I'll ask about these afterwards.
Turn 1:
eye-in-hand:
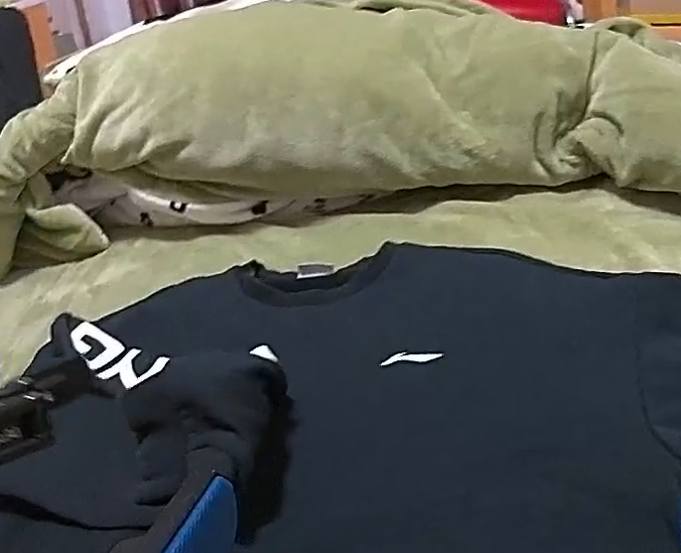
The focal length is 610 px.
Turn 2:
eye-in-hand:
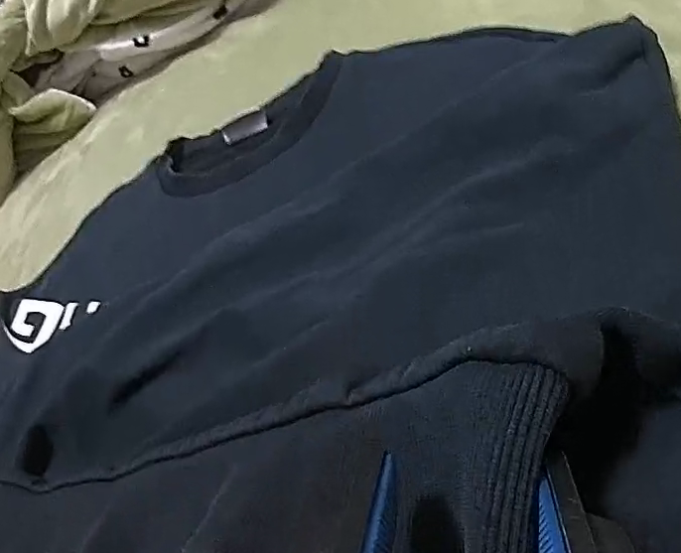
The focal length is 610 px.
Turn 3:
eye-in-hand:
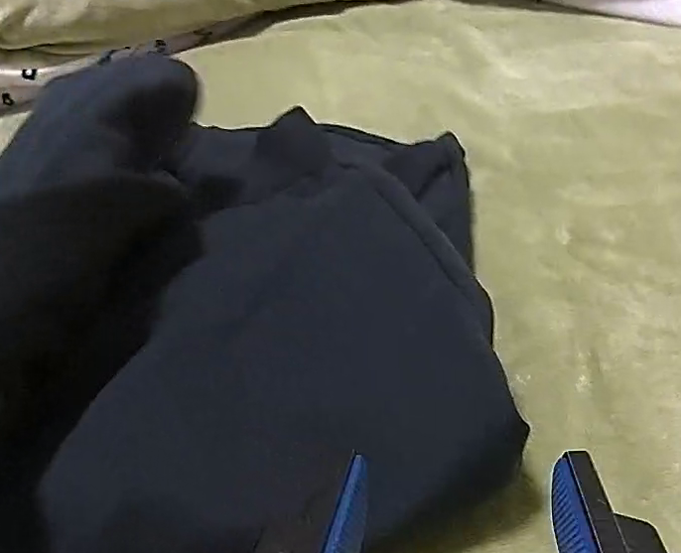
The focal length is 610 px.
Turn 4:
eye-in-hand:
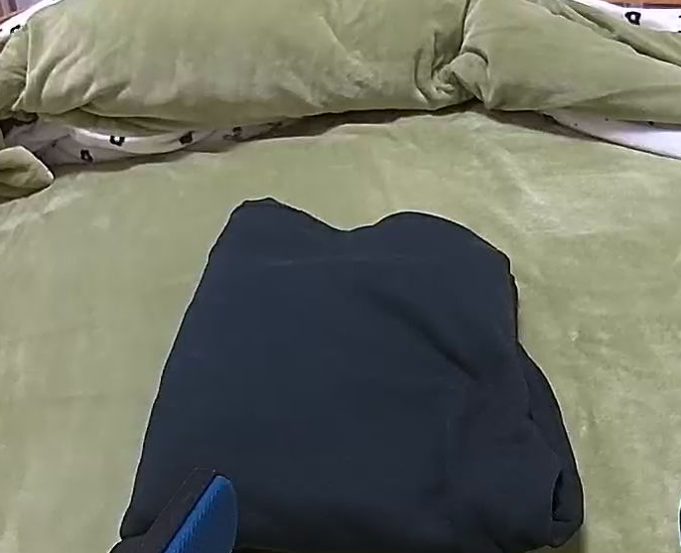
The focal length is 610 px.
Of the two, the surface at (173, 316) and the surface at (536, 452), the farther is the surface at (173, 316).
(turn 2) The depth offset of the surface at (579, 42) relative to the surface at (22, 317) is -0.185 metres.
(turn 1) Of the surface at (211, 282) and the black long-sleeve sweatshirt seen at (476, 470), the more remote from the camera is the surface at (211, 282).
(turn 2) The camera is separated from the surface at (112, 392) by 0.284 metres.
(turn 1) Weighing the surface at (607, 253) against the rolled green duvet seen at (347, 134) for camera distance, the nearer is the surface at (607, 253).
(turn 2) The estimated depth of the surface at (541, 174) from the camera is 0.235 metres.
